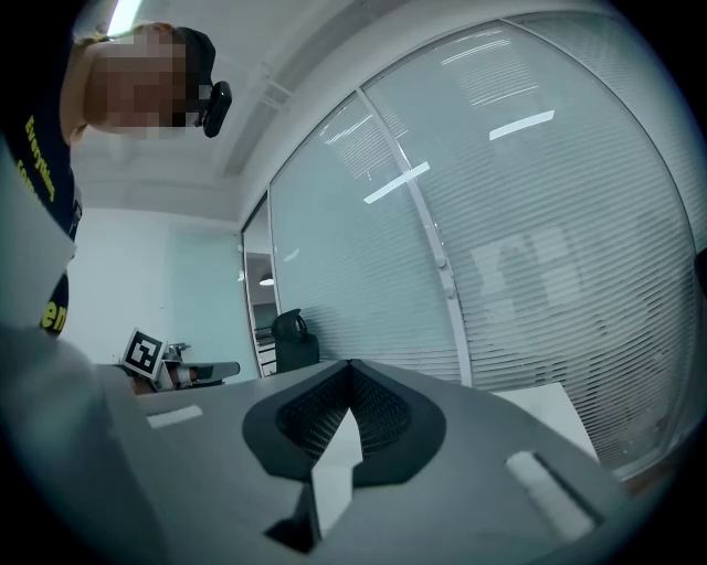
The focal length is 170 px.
Please tell me the depth of the spot at pixel (224, 294) as seen from the camera. Report lengths in cm. Just the number.

163.1

I want the one farther from the camera, the spot at pixel (386, 209) or the spot at pixel (261, 350).

spot at pixel (261, 350)

What distance is the spot at pixel (388, 350) from the camera at? Report lengths in cm. Just the number.

63.5

Which one is more in the foreground, the spot at pixel (296, 393) or the spot at pixel (435, 301)?

spot at pixel (296, 393)

